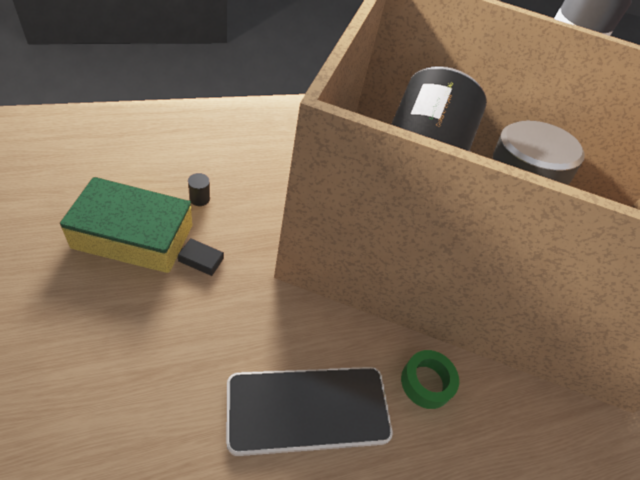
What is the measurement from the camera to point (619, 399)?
18.04 inches

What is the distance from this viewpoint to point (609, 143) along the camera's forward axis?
0.539m

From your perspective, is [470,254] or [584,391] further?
[584,391]

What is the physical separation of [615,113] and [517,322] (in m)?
0.269

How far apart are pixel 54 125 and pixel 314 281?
38.1cm

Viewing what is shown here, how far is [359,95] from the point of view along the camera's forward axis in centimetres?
58.5

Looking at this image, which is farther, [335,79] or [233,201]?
[233,201]

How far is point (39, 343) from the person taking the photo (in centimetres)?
41.8

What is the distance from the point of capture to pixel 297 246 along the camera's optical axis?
44.5cm

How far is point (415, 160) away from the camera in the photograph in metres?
0.330

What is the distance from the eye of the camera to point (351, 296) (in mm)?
476

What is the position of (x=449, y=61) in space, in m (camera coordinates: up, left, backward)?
(0.198, -0.144, -0.529)

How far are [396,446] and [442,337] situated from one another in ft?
0.389

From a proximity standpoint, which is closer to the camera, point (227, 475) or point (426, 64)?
point (227, 475)

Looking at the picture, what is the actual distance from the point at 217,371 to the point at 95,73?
1804mm

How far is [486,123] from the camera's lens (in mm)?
569

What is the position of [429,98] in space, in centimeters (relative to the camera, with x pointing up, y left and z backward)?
(12.0, -9.3, -40.4)
